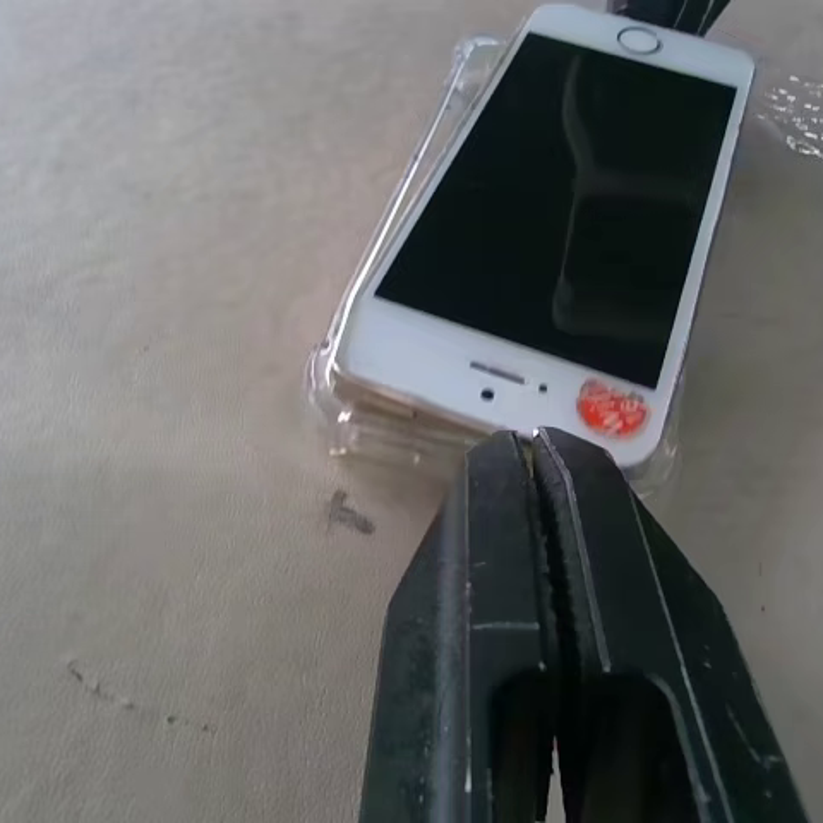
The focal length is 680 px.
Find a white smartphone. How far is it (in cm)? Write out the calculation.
Position in the image: (527, 300)
Edge pixels: (426, 188), (704, 265)
Size in pixels = sqrt((704 - 426)^2 + (265 - 188)^2) = 288 px
Actual size ≈ 5.6 cm
Distance from the camera = focal length * actual size / size in pixels = 680 * 5.6 / 288 = 13.2 cm
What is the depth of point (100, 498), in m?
0.101
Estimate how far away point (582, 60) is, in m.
0.155
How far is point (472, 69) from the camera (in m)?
0.160
